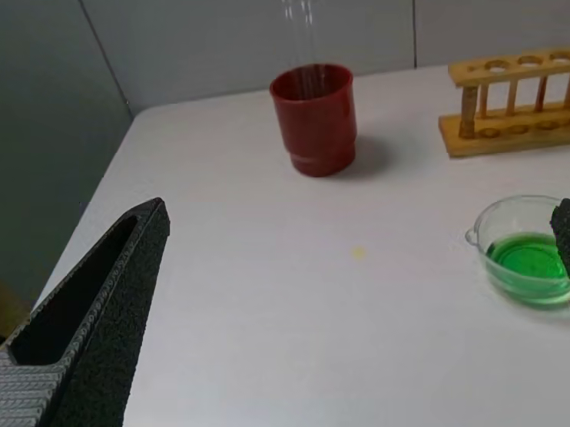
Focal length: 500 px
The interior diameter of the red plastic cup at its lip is 7.7 cm.
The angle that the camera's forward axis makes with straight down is 50 deg.
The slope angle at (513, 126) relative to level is 5 deg.
